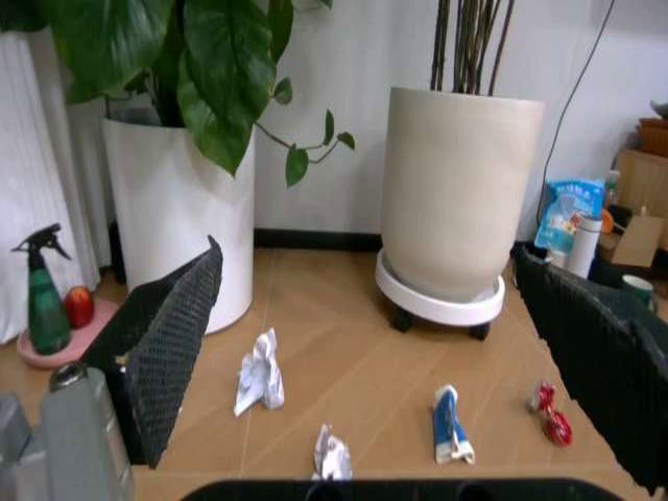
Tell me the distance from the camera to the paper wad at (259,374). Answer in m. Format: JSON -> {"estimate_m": 0.736}
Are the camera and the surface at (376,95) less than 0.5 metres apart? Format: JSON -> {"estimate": false}
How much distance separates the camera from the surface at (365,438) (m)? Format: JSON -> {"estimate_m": 0.693}
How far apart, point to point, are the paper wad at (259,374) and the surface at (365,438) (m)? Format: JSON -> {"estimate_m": 0.249}
